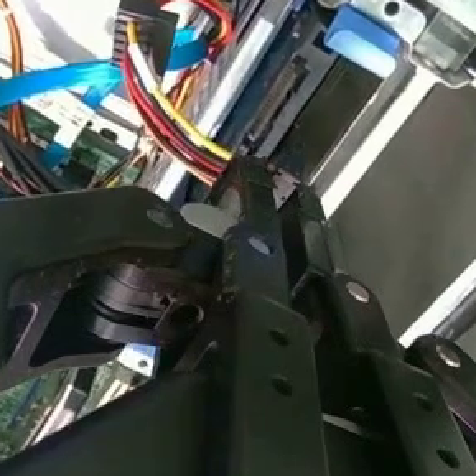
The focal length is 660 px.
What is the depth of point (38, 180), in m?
0.27
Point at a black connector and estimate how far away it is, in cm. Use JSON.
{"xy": [154, 23], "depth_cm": 16.3}
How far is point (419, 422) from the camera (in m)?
0.09
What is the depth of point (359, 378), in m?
0.10
